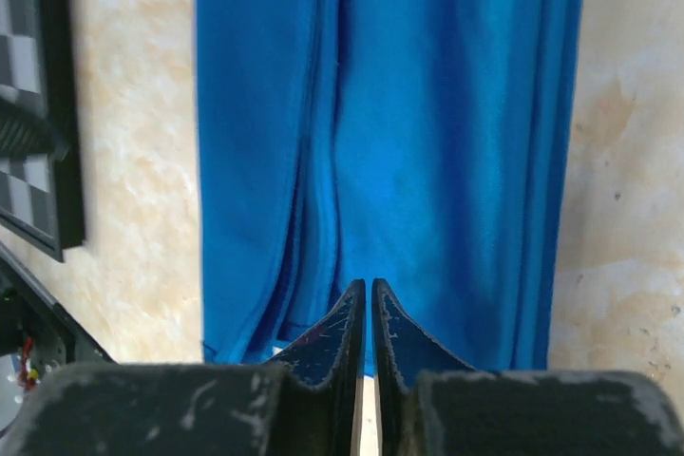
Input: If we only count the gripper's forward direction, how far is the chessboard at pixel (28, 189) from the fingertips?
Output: 15.2 cm.
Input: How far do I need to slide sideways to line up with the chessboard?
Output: It's 27.3 cm to the left.
